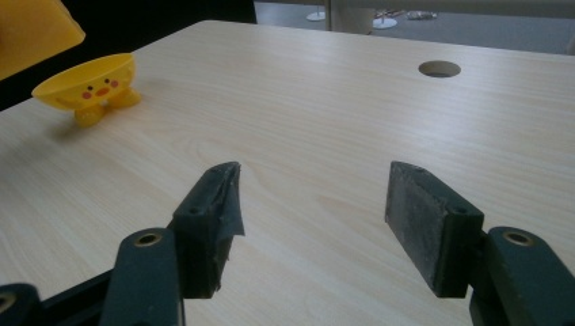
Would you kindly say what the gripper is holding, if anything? Nothing
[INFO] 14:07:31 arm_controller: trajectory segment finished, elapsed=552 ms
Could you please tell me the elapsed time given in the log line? The elapsed time in the log line is 552 ms.
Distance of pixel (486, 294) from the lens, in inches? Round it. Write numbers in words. Three inches.
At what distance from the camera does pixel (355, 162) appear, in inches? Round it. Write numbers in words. Eleven inches.
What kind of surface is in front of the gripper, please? A light wood-grain tabletop
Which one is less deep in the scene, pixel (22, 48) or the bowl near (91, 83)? Pixel (22, 48).
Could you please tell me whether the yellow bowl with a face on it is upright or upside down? The yellow bowl is upright.
